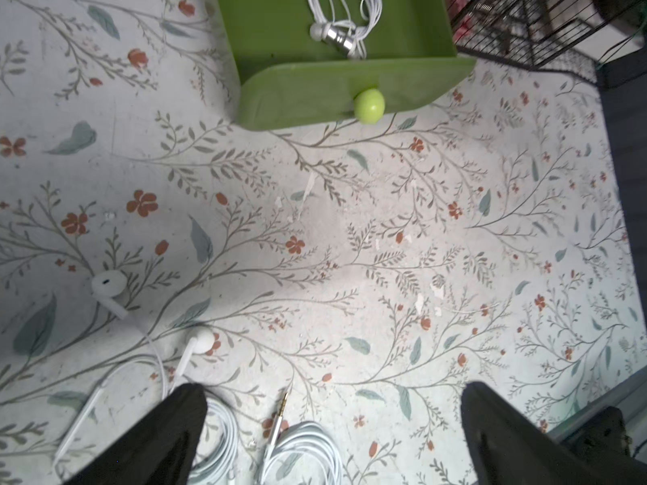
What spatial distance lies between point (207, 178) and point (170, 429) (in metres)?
0.15

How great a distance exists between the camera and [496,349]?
0.931 feet

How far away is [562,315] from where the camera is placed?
0.34 m

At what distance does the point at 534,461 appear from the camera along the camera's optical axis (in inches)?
2.42

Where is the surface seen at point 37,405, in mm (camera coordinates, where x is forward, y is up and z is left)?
(150, -82, 154)

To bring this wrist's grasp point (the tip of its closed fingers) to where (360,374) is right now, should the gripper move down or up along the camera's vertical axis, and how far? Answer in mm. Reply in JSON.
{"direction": "down", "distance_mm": 51}

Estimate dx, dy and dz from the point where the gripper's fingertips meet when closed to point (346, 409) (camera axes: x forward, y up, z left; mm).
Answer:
(119, -73, -16)

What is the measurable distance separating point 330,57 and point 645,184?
587 mm

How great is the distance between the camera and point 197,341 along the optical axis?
176 mm

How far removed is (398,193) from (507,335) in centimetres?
19.2

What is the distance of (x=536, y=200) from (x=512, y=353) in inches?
7.22

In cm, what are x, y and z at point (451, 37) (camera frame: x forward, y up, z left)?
(23.5, 16.8, -11.2)

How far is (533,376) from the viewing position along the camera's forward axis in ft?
0.99

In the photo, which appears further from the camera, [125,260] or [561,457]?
[125,260]

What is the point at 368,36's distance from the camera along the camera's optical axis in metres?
0.25

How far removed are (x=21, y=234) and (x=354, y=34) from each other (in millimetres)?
271

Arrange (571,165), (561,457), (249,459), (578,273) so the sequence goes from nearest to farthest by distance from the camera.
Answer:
1. (561,457)
2. (249,459)
3. (578,273)
4. (571,165)

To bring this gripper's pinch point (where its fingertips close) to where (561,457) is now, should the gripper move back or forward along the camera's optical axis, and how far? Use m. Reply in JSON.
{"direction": "back", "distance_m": 0.035}

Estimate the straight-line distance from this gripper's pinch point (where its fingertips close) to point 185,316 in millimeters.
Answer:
126

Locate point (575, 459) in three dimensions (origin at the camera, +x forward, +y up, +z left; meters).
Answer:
(0.061, -0.046, -0.057)

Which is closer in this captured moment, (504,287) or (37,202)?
(37,202)

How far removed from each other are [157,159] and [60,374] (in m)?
0.13

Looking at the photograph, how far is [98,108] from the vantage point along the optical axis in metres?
0.17

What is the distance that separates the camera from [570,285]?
0.35 metres

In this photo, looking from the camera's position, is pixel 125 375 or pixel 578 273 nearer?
pixel 125 375

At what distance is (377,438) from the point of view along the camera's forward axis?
222 mm

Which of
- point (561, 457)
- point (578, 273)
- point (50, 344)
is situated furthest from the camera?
point (578, 273)
